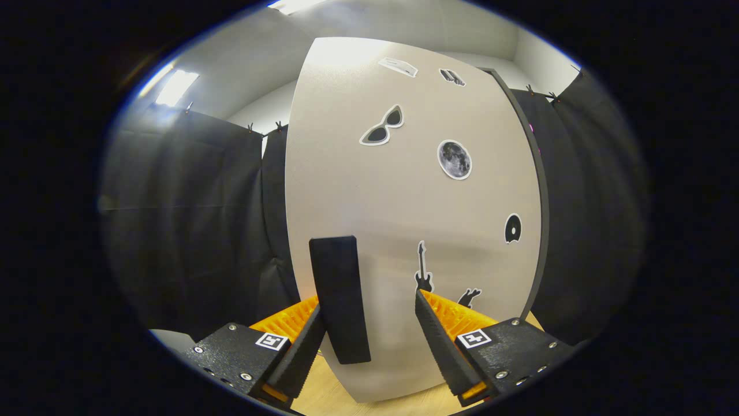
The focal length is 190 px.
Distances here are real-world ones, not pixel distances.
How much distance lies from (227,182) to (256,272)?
58.8cm

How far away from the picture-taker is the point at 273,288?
0.911 metres

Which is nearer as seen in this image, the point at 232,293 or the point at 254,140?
the point at 232,293

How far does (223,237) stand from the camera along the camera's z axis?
0.748m

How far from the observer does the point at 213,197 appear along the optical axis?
0.723m

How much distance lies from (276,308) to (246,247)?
446 mm

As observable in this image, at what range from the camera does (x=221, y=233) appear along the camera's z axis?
0.747m

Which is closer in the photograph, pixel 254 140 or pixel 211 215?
pixel 211 215

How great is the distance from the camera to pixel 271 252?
0.976 m

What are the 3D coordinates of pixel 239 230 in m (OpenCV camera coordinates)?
(-0.720, 0.090, 0.835)

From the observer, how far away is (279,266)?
97.5cm

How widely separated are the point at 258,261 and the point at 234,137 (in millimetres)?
865

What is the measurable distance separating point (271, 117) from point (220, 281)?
1416 mm

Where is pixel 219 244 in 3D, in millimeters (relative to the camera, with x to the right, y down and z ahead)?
(-790, 170, 720)

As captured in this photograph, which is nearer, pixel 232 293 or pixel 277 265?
pixel 232 293

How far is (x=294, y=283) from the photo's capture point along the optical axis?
968 millimetres

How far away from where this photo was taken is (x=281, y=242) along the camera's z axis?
3.237ft
